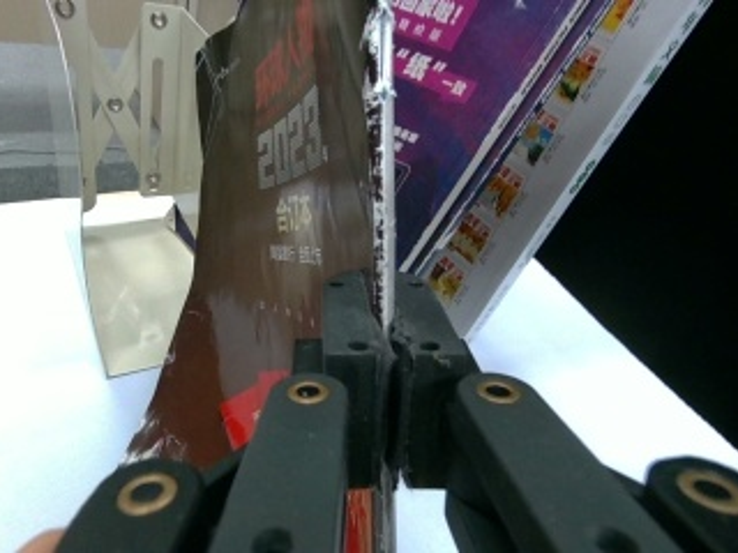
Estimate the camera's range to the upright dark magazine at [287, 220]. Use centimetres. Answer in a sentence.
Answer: The z-distance from the camera to the upright dark magazine at [287, 220] is 16.8 cm.
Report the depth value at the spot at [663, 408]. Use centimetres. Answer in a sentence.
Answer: The spot at [663, 408] has a depth from the camera of 39.5 cm.
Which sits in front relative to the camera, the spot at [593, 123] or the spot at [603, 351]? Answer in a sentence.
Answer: Between the spot at [593, 123] and the spot at [603, 351], the one more in the foreground is the spot at [593, 123].
